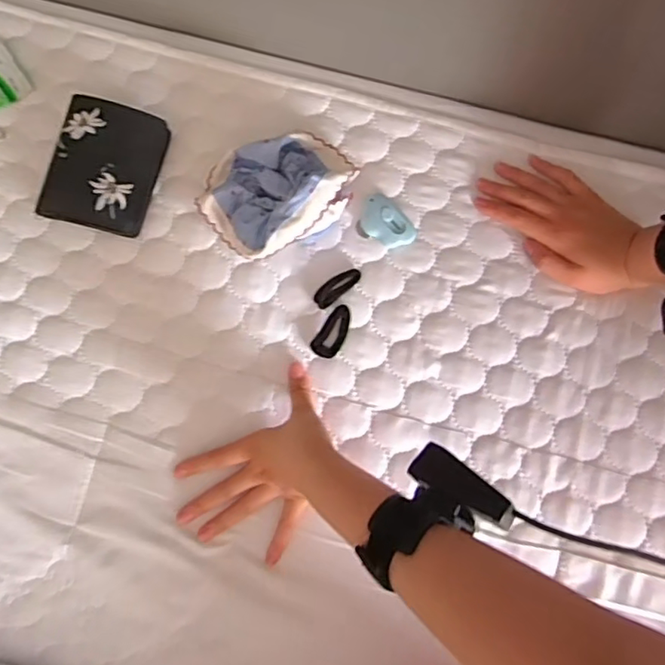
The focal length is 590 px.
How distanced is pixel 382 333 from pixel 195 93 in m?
0.29

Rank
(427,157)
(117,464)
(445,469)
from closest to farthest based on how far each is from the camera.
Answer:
(445,469), (117,464), (427,157)

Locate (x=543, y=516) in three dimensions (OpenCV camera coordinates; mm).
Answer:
(174, 152, 487)

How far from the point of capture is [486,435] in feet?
1.66

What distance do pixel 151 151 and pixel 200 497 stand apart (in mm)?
306

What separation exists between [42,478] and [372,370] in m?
0.29

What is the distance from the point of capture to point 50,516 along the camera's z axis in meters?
0.49

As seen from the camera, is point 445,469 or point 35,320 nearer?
point 445,469

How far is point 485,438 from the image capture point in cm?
50.5

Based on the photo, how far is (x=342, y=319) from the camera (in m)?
0.52

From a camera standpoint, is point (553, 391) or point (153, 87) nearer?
point (553, 391)

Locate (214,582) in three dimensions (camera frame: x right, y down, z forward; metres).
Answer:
(-0.095, 0.202, 0.477)

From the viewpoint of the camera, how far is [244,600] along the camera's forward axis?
1.559 ft

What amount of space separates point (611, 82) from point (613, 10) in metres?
0.08

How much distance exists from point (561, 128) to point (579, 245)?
0.13 m

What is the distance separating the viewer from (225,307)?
20.67 inches

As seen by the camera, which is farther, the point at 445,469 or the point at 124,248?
the point at 124,248

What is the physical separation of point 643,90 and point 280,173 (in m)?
0.32

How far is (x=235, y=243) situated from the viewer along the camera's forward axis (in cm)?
52.3

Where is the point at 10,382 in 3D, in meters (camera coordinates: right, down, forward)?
(-0.279, 0.044, 0.514)

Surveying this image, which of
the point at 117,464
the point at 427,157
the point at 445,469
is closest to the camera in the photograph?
the point at 445,469

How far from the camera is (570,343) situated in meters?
0.52

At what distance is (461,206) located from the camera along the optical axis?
0.54 metres
